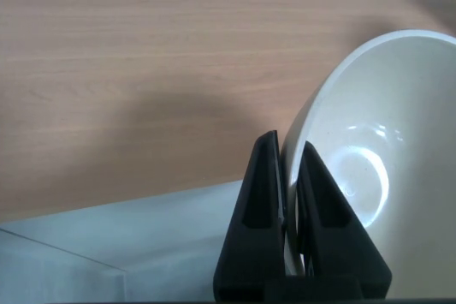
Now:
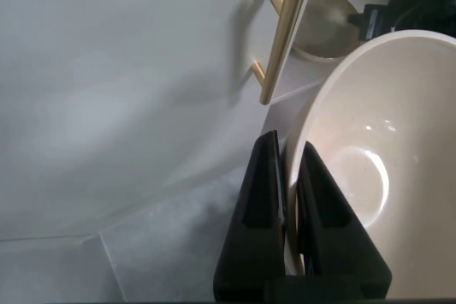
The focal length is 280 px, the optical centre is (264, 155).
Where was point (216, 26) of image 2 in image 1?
hidden
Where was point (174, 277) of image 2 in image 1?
out of view
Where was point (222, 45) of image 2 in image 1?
hidden
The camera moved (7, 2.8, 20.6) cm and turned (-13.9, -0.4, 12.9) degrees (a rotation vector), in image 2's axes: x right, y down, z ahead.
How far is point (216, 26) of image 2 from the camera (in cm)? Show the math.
Match in image 1: hidden, so can't triangulate
Depth by eye ≈ 18.5 cm
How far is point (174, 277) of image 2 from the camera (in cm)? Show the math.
Match in image 1: out of view, so can't triangulate
Depth by eye ≈ 76.3 cm
